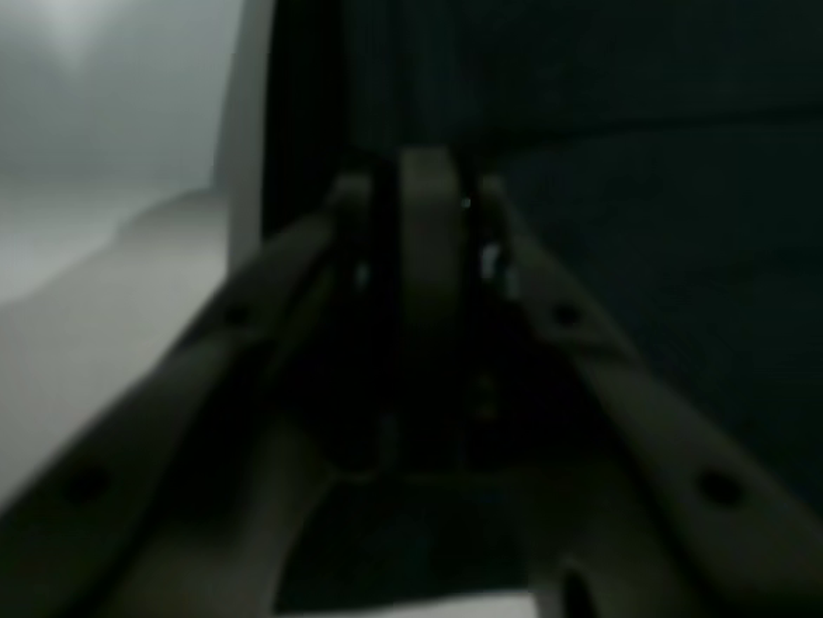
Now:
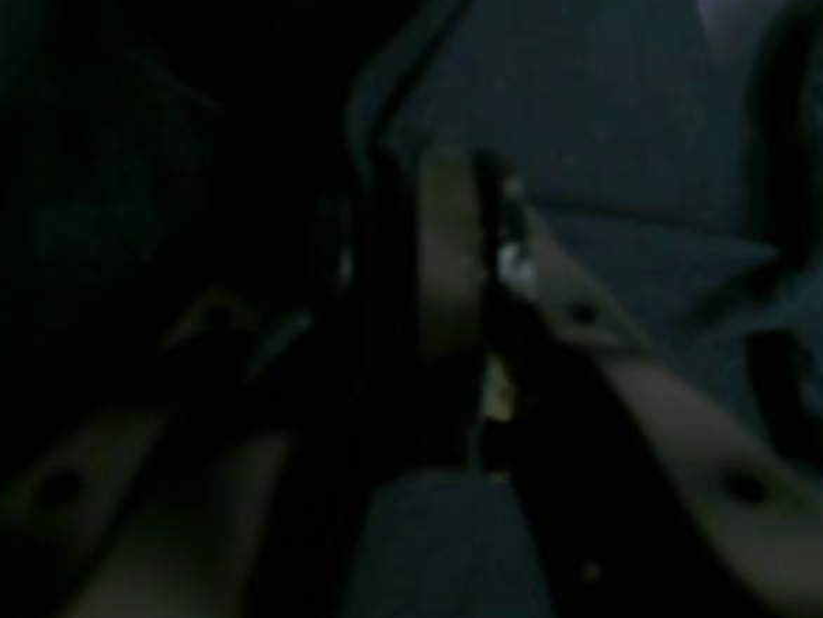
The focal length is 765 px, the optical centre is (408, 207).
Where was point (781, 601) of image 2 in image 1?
on the gripper
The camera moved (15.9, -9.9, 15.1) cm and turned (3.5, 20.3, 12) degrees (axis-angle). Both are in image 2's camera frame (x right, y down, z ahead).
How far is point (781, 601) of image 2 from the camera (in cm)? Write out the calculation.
In image 1: it moves with the camera, so can't triangulate
Depth ≈ 5.2 cm
